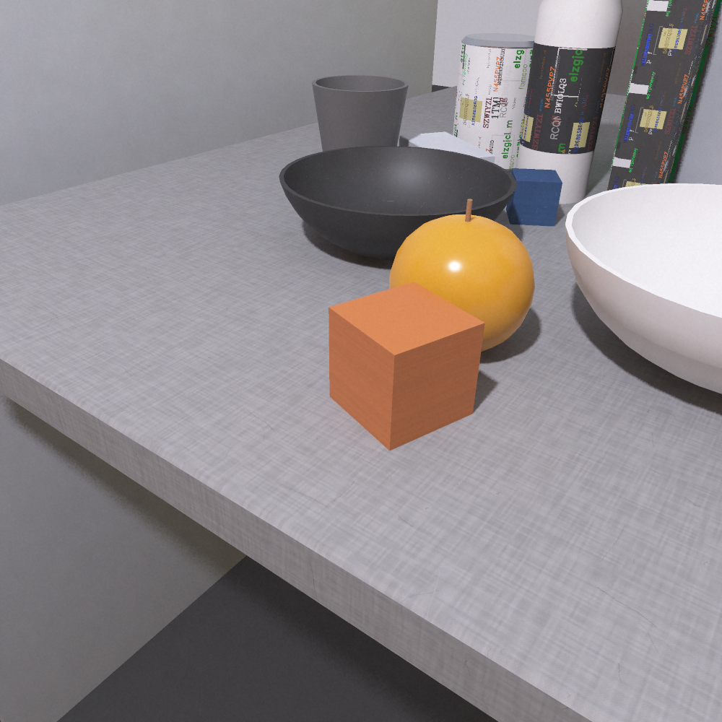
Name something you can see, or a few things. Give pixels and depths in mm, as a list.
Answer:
- cup (359, 110): 503 mm
- bowl (390, 193): 495 mm

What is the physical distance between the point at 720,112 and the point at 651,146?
70 millimetres

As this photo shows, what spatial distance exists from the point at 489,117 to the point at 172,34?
0.36 meters

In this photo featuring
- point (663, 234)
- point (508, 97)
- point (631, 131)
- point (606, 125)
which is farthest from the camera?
point (606, 125)

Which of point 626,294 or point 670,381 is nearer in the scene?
point 626,294

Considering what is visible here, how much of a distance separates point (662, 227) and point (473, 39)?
273 millimetres

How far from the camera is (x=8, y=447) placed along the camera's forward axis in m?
0.70

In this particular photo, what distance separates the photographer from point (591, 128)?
1.650ft

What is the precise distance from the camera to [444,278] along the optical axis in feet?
0.95

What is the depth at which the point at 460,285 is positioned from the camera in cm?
28.7

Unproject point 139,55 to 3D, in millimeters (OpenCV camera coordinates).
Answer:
(-228, -315, 671)

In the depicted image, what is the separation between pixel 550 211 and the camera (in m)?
0.48

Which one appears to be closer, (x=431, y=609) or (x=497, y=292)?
(x=431, y=609)

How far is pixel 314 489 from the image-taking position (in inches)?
9.59

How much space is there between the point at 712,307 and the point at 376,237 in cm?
19.5

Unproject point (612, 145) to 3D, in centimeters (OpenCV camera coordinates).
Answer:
(27.0, -23.1, 69.7)

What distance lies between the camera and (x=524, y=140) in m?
0.52

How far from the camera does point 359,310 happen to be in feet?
0.88
